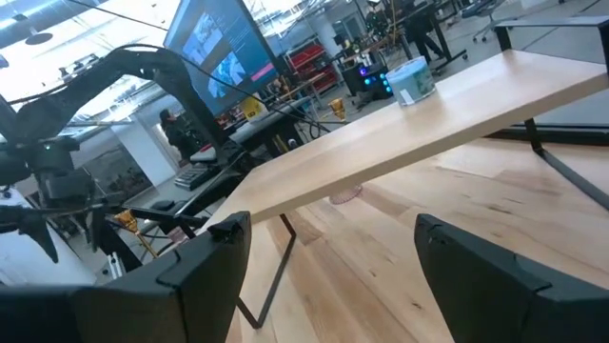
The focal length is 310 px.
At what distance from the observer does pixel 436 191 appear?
464 millimetres

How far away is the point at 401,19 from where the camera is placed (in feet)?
13.809

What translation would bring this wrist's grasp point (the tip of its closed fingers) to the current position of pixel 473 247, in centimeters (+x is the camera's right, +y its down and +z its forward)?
(3.2, 0.0, -3.1)

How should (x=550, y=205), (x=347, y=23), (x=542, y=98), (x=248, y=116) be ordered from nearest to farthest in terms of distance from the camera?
(x=542, y=98), (x=550, y=205), (x=248, y=116), (x=347, y=23)

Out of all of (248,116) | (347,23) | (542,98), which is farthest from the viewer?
(347,23)

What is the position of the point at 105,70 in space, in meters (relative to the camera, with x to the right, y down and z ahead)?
(-0.398, -0.203, 0.612)

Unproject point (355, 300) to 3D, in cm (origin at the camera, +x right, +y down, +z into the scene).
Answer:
(5.9, 14.7, 35.5)

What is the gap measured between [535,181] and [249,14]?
88.5 centimetres

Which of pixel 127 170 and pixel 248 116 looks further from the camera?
pixel 127 170

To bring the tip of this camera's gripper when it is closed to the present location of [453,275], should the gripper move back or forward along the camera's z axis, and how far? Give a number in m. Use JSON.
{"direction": "back", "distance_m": 0.026}

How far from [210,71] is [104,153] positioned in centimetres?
246.2

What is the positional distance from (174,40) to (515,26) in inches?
54.44

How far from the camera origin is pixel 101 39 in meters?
3.462

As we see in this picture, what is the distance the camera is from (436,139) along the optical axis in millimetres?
255

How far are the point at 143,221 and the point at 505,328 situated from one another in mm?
804

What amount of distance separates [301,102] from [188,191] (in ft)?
1.822

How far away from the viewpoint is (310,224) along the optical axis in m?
0.587

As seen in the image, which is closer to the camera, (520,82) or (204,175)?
(520,82)

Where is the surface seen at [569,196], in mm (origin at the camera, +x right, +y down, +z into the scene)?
(287, 26, 331)

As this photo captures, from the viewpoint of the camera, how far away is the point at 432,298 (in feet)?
1.000

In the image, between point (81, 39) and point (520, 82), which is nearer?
point (520, 82)

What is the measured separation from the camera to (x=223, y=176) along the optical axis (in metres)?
1.113

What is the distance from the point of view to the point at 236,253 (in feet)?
0.294

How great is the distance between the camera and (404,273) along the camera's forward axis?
0.353m

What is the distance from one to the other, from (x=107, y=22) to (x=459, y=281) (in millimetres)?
4390

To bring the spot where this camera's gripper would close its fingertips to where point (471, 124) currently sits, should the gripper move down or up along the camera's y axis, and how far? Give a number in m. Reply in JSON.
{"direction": "up", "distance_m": 0.057}

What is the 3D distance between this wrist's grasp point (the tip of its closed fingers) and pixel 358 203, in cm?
46.4
